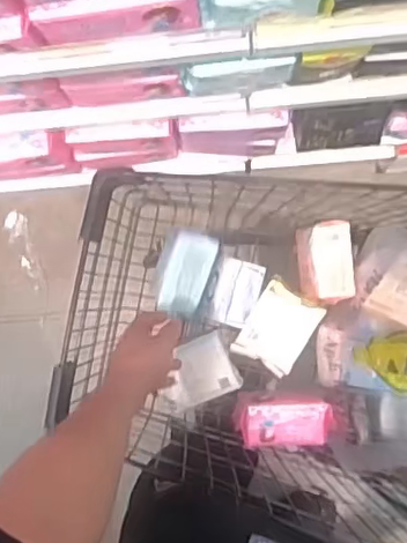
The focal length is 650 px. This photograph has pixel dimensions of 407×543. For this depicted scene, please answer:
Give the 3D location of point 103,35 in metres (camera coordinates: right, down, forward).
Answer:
(-0.117, -0.274, 0.767)

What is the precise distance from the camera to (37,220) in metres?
1.60

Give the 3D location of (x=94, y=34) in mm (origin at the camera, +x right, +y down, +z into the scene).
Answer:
(-127, -274, 762)

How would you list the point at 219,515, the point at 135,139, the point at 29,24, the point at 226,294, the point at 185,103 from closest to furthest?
the point at 219,515
the point at 29,24
the point at 226,294
the point at 185,103
the point at 135,139

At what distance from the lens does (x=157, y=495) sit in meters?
0.68

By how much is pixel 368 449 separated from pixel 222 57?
0.58 m

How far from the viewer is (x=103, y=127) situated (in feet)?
3.81

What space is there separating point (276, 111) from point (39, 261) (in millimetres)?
747

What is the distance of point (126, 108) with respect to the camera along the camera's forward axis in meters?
1.11

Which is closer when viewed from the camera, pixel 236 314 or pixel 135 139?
pixel 236 314

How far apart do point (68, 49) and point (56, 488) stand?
0.54 m

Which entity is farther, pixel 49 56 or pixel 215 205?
pixel 215 205

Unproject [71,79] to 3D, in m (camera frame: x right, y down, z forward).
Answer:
(-0.196, -0.284, 0.971)

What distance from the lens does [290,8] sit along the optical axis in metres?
0.75

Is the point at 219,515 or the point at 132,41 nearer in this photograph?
the point at 219,515

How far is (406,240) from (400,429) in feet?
0.86

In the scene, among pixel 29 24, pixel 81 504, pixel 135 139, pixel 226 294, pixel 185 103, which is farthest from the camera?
pixel 135 139

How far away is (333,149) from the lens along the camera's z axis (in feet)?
4.40

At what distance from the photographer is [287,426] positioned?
3.102 ft

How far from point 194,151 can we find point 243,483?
732mm

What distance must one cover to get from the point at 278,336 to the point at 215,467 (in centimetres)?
24.4

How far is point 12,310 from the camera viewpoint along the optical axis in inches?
63.81

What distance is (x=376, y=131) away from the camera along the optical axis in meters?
1.28
